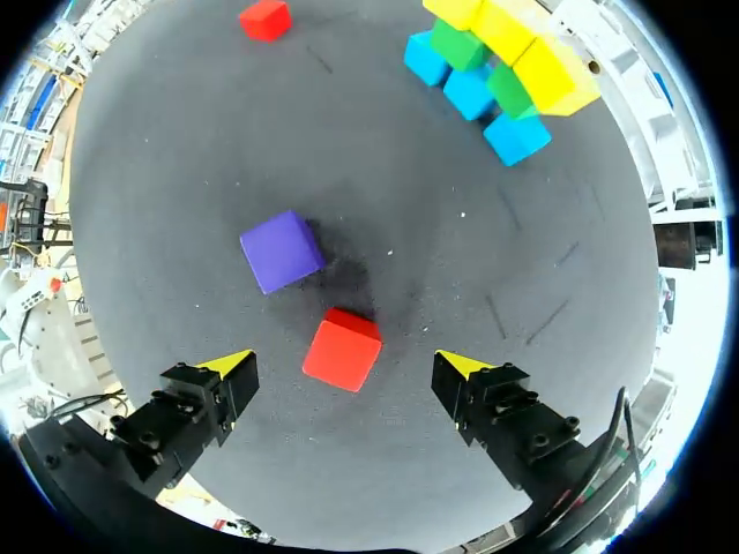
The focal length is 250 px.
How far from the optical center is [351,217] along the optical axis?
5.16 inches

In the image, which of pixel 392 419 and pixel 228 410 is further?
pixel 392 419

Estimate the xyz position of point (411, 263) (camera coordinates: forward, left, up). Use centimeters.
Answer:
(13.1, -3.1, 0.3)

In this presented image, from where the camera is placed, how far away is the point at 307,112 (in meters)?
0.128

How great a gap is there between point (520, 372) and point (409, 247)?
0.086m

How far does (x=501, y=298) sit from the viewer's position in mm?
130

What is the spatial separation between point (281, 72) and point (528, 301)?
23.3 centimetres

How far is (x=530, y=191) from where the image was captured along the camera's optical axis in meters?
0.126

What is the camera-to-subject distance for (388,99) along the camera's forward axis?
0.126m

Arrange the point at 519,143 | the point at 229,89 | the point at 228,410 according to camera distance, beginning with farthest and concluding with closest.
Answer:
the point at 229,89
the point at 519,143
the point at 228,410

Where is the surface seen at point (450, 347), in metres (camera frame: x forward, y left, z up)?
(0.133, -0.058, -0.047)

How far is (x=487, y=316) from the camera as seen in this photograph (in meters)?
0.131

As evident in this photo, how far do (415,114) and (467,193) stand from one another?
2.31 inches

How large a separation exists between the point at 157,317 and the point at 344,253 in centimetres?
15.2

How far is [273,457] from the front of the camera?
14.2 cm

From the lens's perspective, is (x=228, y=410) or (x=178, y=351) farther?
(x=178, y=351)

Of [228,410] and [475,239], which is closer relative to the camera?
[228,410]

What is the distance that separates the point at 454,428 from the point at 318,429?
9.6cm

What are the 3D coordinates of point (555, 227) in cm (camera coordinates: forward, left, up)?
(12.6, -14.2, 2.9)

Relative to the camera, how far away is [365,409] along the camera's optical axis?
5.37 inches

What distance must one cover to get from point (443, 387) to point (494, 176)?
0.410 feet

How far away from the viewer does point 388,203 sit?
130mm

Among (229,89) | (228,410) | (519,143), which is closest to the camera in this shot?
(228,410)
